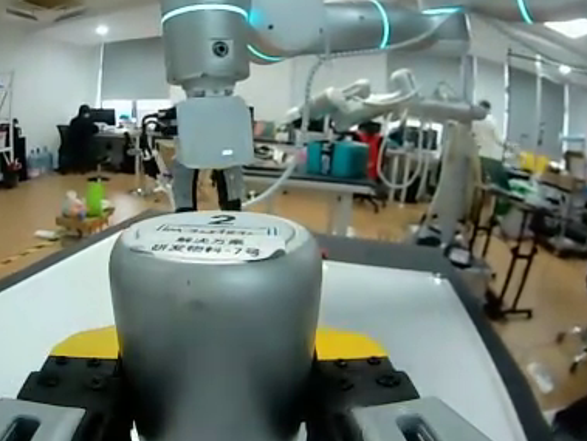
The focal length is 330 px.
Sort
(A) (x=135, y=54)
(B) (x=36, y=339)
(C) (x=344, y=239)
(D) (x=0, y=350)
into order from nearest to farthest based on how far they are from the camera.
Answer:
(D) (x=0, y=350)
(B) (x=36, y=339)
(C) (x=344, y=239)
(A) (x=135, y=54)

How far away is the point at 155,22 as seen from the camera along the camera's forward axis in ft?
12.987

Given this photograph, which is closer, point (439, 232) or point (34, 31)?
point (439, 232)

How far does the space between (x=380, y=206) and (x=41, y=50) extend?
5.620 metres

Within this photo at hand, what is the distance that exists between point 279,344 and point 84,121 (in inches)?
219.88

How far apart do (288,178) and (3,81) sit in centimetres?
469.2

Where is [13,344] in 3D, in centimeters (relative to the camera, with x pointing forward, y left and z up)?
(22.0, 26.6, -13.6)

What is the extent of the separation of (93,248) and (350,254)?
1.484 feet

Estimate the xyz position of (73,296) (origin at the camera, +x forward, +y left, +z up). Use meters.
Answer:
(0.333, 0.265, -0.103)

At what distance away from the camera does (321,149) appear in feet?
4.965

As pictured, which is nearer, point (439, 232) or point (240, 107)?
point (240, 107)

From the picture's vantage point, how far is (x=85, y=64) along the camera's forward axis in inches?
173.71

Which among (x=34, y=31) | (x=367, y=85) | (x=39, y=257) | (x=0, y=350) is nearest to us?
(x=0, y=350)

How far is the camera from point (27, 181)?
3.616 m

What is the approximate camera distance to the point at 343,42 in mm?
439

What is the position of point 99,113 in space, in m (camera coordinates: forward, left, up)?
(4.604, 3.213, 1.788)

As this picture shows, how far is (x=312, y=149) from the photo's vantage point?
153.2cm

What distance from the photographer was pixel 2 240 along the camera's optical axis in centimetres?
187.0

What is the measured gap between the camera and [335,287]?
467mm

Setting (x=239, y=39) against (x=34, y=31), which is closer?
(x=239, y=39)

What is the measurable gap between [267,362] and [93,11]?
4.999 metres

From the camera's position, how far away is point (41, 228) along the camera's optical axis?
7.451ft

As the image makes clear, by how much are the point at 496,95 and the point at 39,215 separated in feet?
20.300
